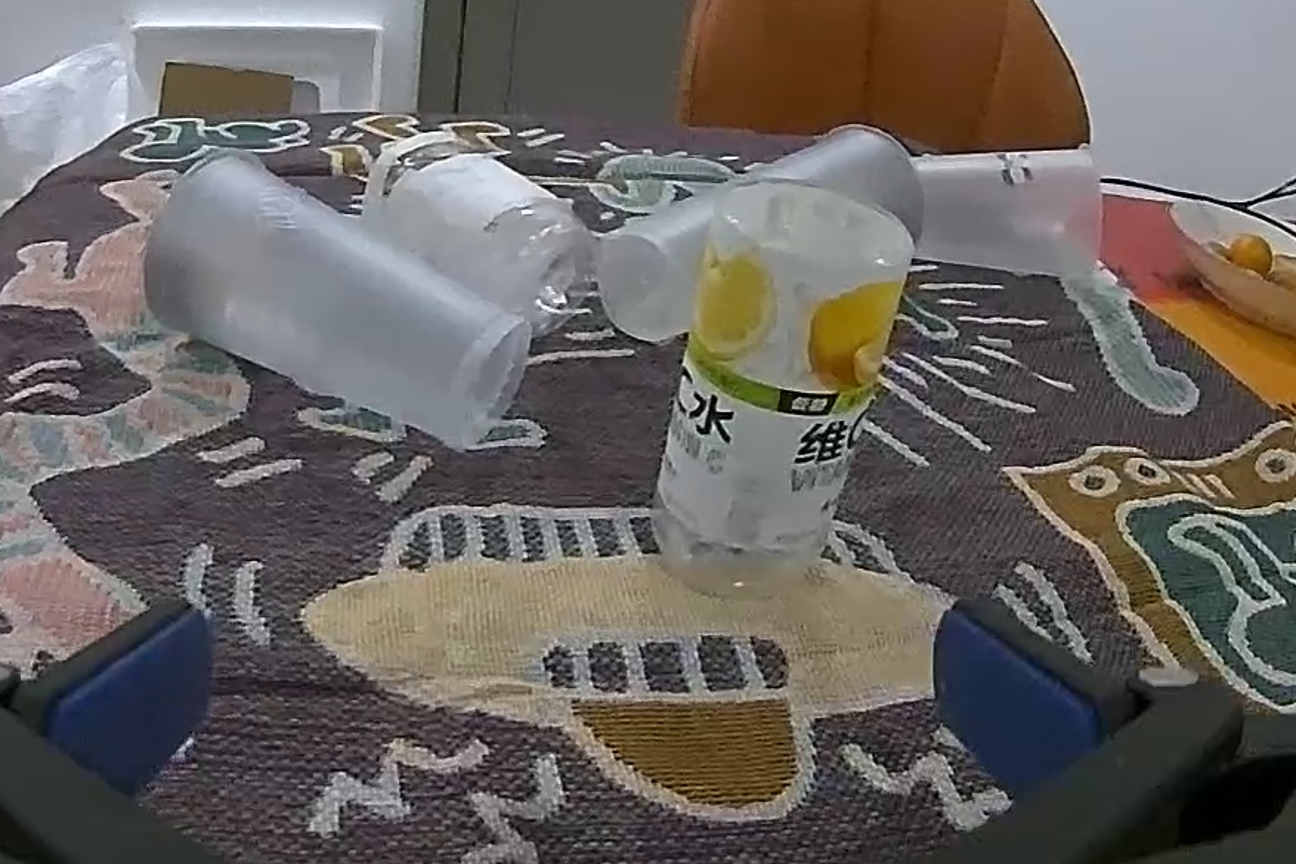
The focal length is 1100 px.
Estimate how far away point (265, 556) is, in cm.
35.0
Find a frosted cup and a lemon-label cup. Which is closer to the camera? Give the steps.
Frosted cup: at (256, 271), depth: about 42.2 cm
Lemon-label cup: at (797, 290), depth: about 30.5 cm
Depths: 30.5 < 42.2
Answer: lemon-label cup
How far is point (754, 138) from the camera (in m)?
0.828
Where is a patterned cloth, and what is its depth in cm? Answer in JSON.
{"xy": [469, 690], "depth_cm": 31.1}
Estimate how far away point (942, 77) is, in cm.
110.9
